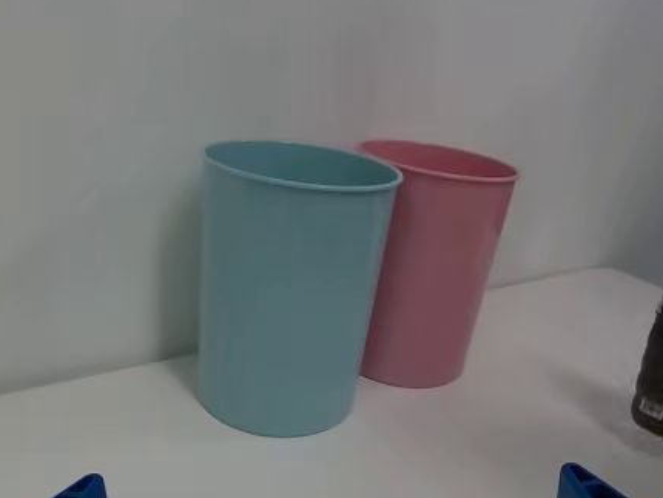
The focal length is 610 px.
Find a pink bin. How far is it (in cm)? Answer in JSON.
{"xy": [447, 222], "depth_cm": 53.4}
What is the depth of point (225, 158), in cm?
51.5
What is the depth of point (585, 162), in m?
0.884
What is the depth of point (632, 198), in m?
1.001
